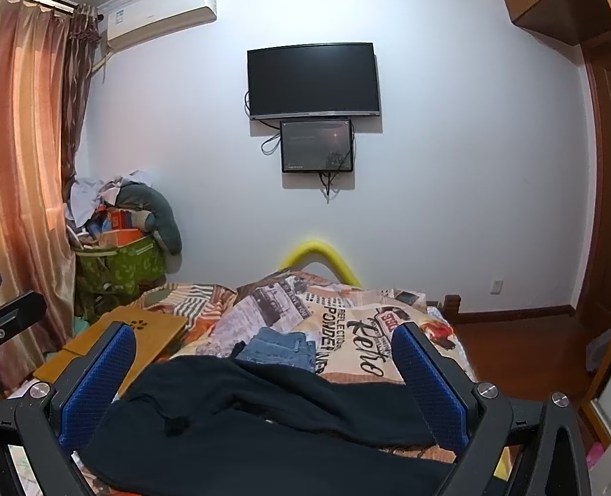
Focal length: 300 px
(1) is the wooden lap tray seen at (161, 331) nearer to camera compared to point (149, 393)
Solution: no
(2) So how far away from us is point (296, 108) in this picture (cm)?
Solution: 153.3 centimetres
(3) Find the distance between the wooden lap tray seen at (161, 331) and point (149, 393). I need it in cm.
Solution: 41.8 centimetres
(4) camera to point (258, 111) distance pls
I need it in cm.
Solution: 156.2 centimetres
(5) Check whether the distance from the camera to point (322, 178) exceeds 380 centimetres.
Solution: no
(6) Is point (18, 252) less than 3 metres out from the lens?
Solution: yes
